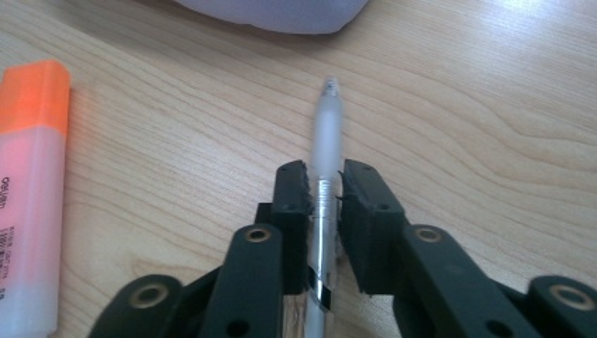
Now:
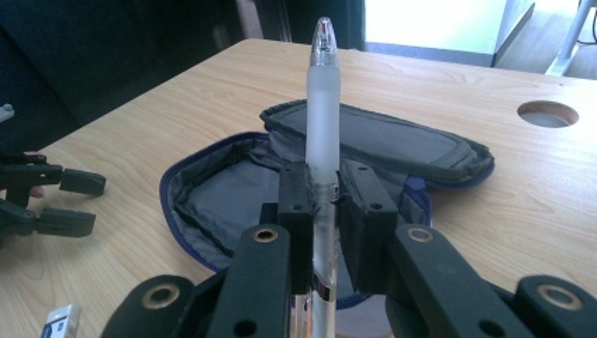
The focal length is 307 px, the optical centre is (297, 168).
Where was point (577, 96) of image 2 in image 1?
out of view
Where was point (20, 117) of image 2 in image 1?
out of view
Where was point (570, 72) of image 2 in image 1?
out of view
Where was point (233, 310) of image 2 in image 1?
on the gripper
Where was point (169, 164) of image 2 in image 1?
out of view
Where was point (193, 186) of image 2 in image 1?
out of view
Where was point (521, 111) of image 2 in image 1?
out of view
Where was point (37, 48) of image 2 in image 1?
out of view
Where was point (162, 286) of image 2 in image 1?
on the gripper
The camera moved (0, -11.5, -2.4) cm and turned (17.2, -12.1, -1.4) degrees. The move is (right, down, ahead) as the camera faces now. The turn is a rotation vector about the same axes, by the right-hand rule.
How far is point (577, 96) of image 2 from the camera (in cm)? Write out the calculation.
Match in image 1: out of view, so can't triangulate
Depth ≈ 32.1 cm
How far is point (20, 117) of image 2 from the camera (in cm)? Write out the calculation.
Match in image 1: out of view, so can't triangulate
Depth ≈ 95.8 cm
